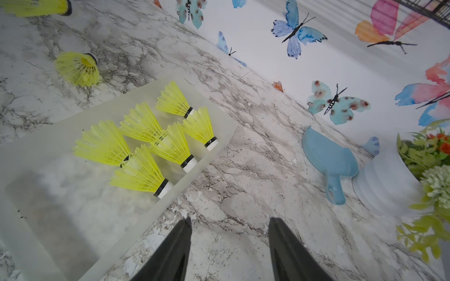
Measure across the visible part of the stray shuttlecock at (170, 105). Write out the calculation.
Physical span ≈ 4.7 cm
Edges: (163, 111), (184, 96)
Span in the image = √((184 − 163)² + (111 − 96)²) = 26 px
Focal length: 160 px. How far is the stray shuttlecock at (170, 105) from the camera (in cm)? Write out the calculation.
Distance from the camera = focal length × physical span ÷ span in the image = 160 × 4.7 ÷ 26 = 28.9 cm
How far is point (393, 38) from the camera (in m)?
0.32
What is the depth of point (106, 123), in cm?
21.5
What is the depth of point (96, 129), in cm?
20.6
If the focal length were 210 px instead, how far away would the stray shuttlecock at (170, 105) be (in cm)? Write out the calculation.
Distance from the camera = focal length × physical span ÷ span in the image = 210 × 4.7 ÷ 26 = 38.0 cm
